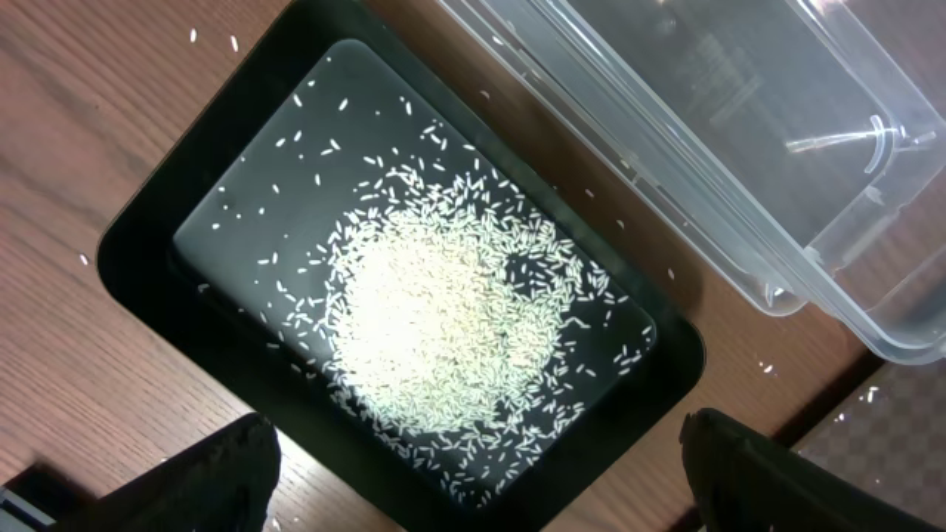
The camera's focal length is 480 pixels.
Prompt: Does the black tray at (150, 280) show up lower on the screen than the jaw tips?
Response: no

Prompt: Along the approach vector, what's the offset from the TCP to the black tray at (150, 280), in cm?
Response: 16

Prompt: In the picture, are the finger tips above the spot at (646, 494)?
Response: yes

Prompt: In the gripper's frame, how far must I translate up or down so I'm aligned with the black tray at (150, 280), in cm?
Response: down 5

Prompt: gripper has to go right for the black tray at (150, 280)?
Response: no

